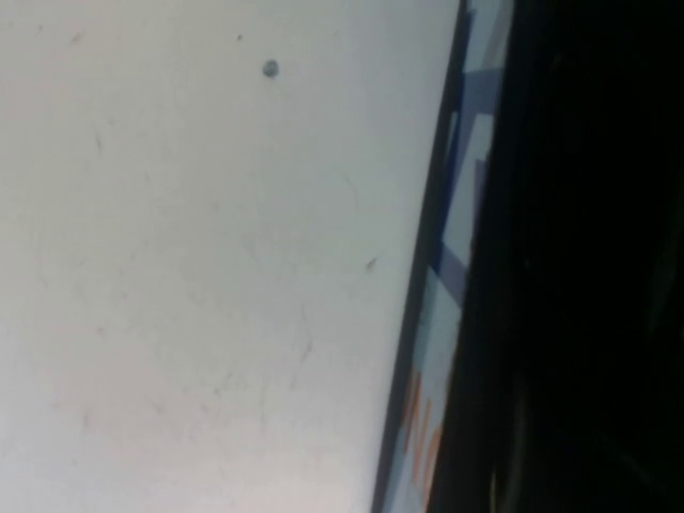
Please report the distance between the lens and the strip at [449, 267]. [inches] about 5.0 inches
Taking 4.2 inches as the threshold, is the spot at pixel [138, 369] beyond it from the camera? yes
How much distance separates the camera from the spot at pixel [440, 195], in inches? about 5.5 inches
